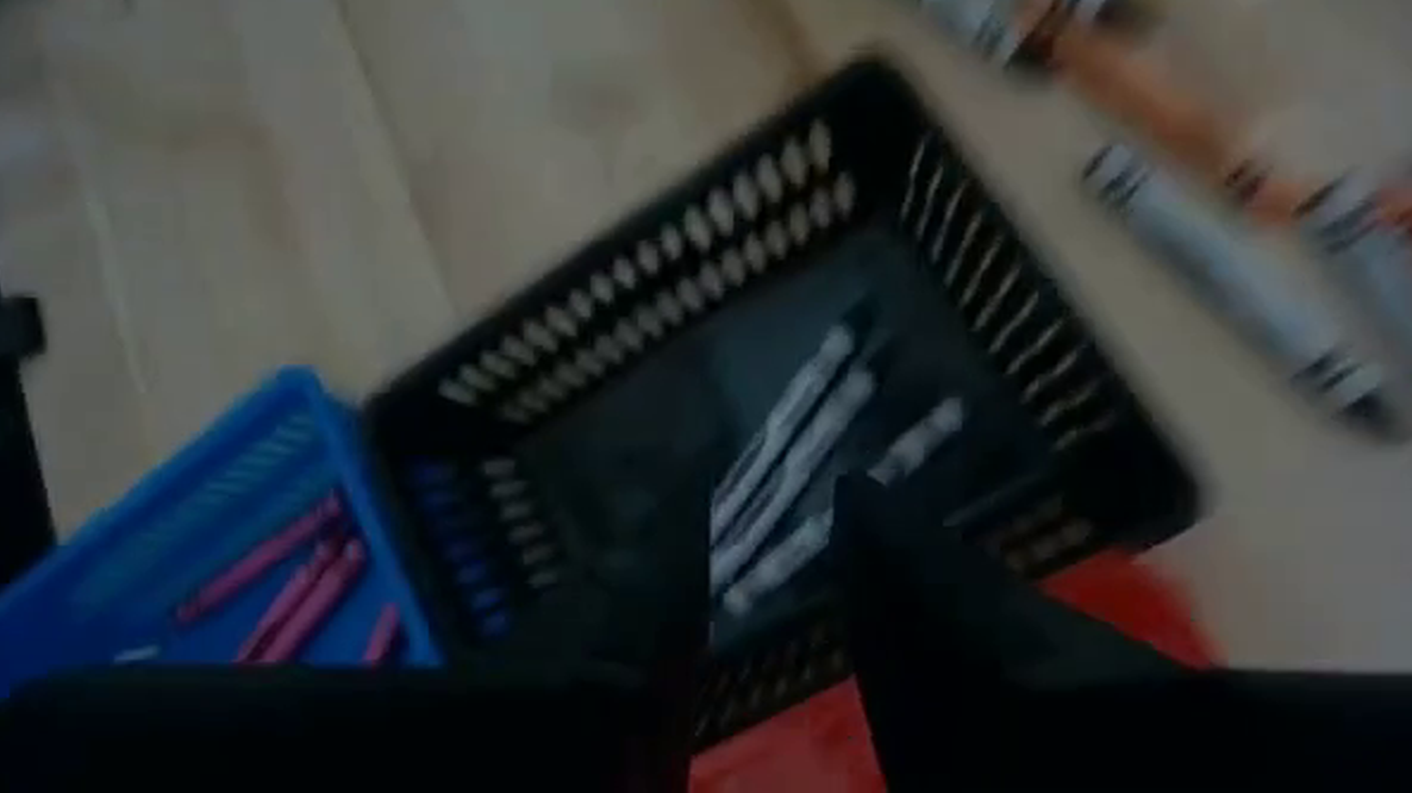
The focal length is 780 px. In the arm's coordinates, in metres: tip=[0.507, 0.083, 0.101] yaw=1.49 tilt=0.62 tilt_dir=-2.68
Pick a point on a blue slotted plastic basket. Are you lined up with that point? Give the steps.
Blue slotted plastic basket: pixel (275, 458)
Spot straight below the gripper: (877, 495)
Gap right in the picture ≈ -0.164 m
Gap up in the picture ≈ 0.010 m
Picture right, in the arm's axes = (cos(yaw), sin(yaw)) = (cos(1.49), sin(1.49)) = (0.081, 0.997)
Picture up, in the arm's axes = (-sin(yaw), cos(yaw)) = (-0.997, 0.081)
Move = gap right * picture right + gap up * picture up = -0.164 * (0.081, 0.997) + 0.010 * (-0.997, 0.081) = (-0.023, -0.163) m
New position = tip + move = (0.507, 0.083) + (-0.023, -0.163) = (0.484, -0.080) m
Distance to move = sqrt((-0.023)^2 + (-0.163)^2) = 0.165 m
Lined up (within 0.02 m)? 0.165 >= 0.02, so no
